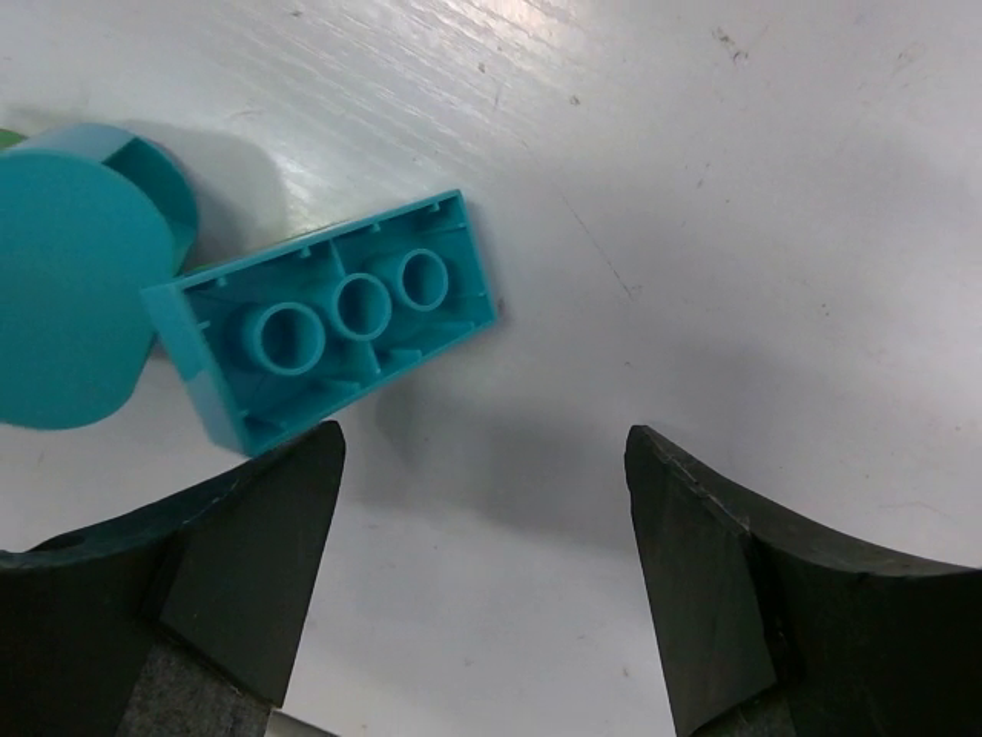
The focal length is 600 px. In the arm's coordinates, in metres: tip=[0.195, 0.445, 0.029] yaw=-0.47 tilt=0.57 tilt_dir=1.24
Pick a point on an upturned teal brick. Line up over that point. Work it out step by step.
Upturned teal brick: pixel (346, 315)
Where the gripper would land: (488, 418)
Offset right in the picture ≈ -0.024 m
Offset up in the picture ≈ 0.036 m
Picture right, in the arm's axes = (cos(yaw), sin(yaw)) = (cos(-0.47), sin(-0.47)) = (0.892, -0.453)
Picture up, in the arm's axes = (-sin(yaw), cos(yaw)) = (0.453, 0.892)
Move = offset right × picture right + offset up × picture up = -0.024 × (0.892, -0.453) + 0.036 × (0.453, 0.892) = (-0.005, 0.043) m
Goal = tip + move = (0.195, 0.445) + (-0.005, 0.043) = (0.190, 0.488) m
Length of the move = √((-0.005)² + 0.043²) = 0.043 m
Lined up to begin with (within 0.02 m)? 0.043 ≥ 0.02, so no
